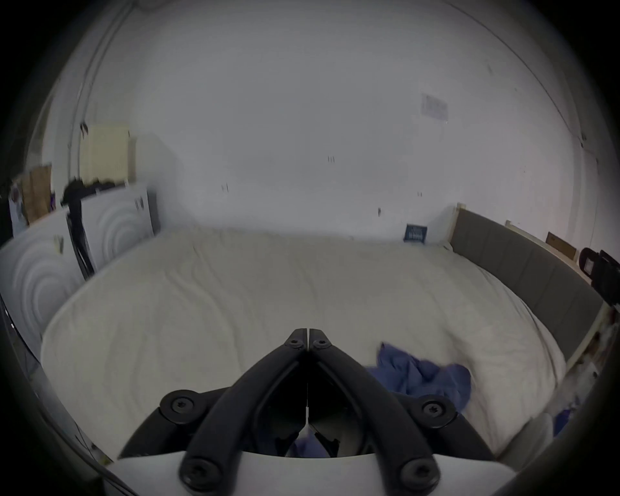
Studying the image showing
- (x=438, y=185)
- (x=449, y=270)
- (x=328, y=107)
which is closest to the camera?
(x=449, y=270)

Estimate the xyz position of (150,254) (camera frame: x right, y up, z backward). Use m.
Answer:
(-0.749, -0.026, -0.651)

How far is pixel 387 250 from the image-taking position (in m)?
0.952

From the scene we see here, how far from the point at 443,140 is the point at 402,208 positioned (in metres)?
0.583

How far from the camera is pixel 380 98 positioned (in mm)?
806

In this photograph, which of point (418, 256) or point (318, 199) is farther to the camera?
point (318, 199)

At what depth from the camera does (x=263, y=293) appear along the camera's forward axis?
0.546m

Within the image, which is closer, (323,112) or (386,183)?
(323,112)

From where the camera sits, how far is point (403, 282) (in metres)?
0.661

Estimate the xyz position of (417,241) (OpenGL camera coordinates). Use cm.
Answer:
(75.7, 5.7, -116.5)

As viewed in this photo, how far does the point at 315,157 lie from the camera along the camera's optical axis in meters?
0.972

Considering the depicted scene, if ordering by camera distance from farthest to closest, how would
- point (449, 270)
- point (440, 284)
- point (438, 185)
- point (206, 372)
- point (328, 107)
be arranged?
point (438, 185) > point (328, 107) > point (449, 270) > point (440, 284) > point (206, 372)

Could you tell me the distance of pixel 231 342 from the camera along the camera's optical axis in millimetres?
365

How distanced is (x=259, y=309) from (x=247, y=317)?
45 mm

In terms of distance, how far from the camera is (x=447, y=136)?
859 millimetres

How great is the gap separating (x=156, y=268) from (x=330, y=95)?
1.239m

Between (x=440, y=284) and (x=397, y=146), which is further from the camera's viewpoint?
(x=397, y=146)

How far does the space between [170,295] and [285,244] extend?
1.889 ft

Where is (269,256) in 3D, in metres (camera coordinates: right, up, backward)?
(-0.172, -0.033, -0.770)

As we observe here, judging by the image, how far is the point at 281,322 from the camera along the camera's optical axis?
449 mm

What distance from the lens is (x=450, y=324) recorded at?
0.440 metres

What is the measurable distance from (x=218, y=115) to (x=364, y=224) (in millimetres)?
1167

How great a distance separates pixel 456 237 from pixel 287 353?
1366 mm
